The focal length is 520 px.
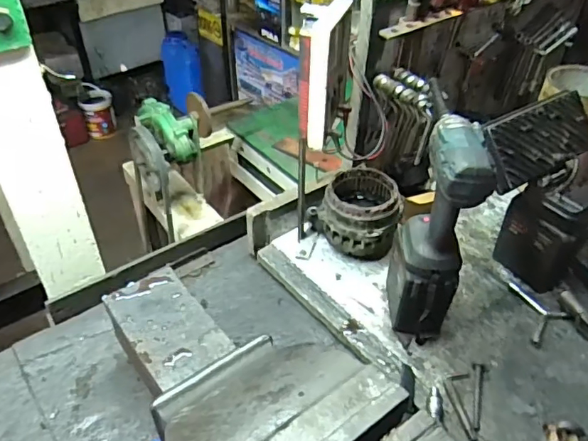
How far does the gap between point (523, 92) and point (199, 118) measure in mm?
722

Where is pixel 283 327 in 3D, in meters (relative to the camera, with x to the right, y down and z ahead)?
(-0.018, 0.178, 0.863)

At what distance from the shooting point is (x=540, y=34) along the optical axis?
1113mm

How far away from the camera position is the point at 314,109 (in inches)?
28.13

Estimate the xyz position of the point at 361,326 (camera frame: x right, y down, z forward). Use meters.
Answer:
(0.108, 0.169, 0.829)

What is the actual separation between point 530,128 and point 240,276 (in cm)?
54.2

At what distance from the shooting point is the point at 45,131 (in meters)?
0.798

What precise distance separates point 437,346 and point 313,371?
1.231 ft

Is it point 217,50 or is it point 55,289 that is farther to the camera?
point 217,50

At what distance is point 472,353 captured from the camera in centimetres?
78.8

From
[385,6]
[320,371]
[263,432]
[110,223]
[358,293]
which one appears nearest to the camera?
[263,432]

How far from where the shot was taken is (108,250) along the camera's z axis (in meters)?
2.738

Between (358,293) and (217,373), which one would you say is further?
(358,293)

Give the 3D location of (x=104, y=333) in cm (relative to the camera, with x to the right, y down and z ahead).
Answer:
(-30.9, 18.5, 84.4)

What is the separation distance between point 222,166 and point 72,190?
40.56 inches

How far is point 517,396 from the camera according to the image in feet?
2.410

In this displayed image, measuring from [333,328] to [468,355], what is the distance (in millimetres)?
209

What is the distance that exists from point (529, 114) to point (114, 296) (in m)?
0.657

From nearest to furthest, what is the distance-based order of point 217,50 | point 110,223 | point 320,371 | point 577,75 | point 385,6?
point 320,371
point 385,6
point 577,75
point 217,50
point 110,223

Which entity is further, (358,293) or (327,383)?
(358,293)

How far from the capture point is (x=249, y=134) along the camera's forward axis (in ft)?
4.732

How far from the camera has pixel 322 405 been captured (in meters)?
0.451

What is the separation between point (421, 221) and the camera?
29.00 inches
